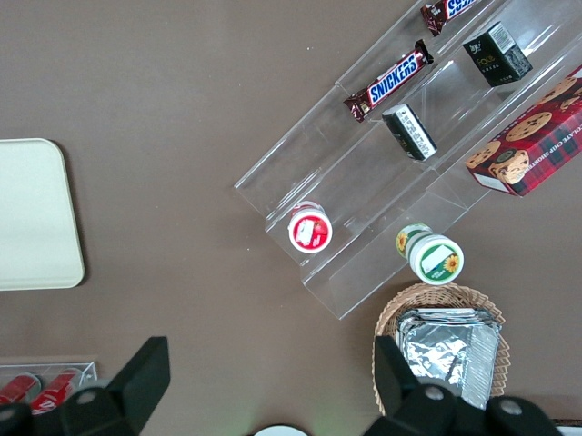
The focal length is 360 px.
Work out how far the spot at (66, 207) is from the camera's viewpoint. I need it in inches. Leave out the unit.
Answer:
23.6
What's the depth to the spot at (238, 286) in inches? Leave out the unit.
Answer:
25.1
How much deeper does the spot at (357, 411) sit in the image than the spot at (416, 197) in inches? Leave out the unit.
Answer:
6.4
Please report the distance between the lens and the spot at (490, 276). I need it in inches. Leave out the unit.
Answer:
25.3
Under 50 inches from the camera, the spot at (178, 102)?
Answer:
yes
40 inches — is the spot at (189, 102) closer than that to the camera?
Answer:
yes
I want to know how far the spot at (416, 197) is from the spot at (238, 286). I need it in inches. Leave out the unit.
Answer:
13.2
